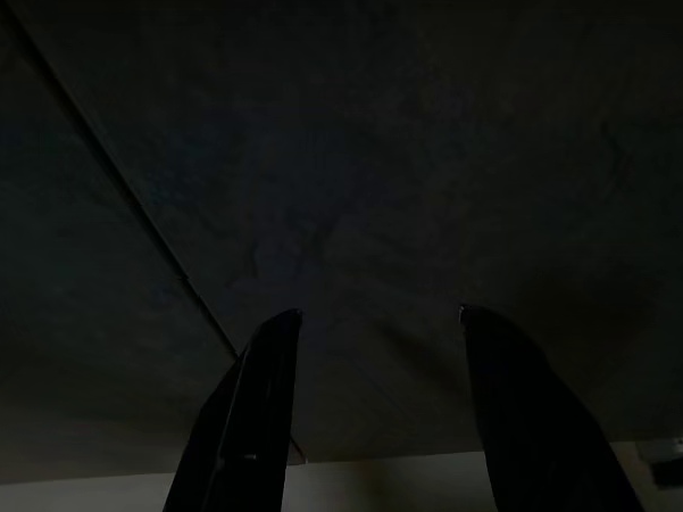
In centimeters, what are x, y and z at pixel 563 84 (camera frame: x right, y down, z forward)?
(5.3, -4.1, 10.8)

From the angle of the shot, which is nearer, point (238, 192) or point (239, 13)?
point (239, 13)

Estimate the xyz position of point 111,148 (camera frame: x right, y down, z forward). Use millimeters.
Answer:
(-65, -31, 131)

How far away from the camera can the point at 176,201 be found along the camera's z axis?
152 millimetres

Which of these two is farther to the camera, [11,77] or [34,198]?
[34,198]

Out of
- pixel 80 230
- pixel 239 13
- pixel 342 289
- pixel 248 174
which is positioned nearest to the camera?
pixel 239 13

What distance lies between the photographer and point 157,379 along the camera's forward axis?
11.13 inches

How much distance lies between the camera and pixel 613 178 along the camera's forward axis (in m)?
0.136

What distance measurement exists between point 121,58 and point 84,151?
0.110 feet

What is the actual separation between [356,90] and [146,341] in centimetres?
18.6

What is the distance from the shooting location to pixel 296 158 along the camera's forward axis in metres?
0.134

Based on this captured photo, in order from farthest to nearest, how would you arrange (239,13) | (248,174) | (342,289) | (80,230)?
(342,289) → (80,230) → (248,174) → (239,13)

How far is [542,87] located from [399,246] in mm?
79

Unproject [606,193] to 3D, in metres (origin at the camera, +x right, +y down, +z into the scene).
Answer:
(0.083, -0.019, 0.142)

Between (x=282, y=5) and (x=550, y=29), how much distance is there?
0.057 meters

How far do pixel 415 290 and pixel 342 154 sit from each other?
0.286 ft

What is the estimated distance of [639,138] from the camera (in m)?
0.122

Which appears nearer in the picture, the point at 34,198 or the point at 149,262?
the point at 34,198

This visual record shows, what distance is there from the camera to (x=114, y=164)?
13.7 cm

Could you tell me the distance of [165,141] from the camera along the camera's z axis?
128 mm

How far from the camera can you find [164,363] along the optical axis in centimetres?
26.1

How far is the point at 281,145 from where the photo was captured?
0.130m

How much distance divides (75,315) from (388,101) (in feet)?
0.593
